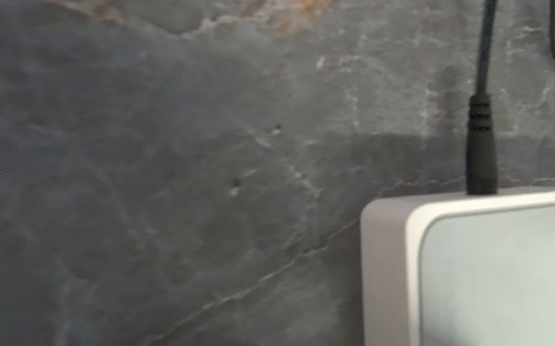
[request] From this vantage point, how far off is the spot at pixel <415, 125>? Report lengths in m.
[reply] 0.111 meters
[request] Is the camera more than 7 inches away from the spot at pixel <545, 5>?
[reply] nope
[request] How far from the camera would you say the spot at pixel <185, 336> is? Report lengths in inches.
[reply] 3.8 inches
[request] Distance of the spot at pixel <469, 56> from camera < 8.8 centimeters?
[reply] nope
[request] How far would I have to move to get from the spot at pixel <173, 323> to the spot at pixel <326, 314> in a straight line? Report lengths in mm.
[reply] 34 millimeters
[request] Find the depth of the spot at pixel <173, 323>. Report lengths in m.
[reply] 0.097 meters
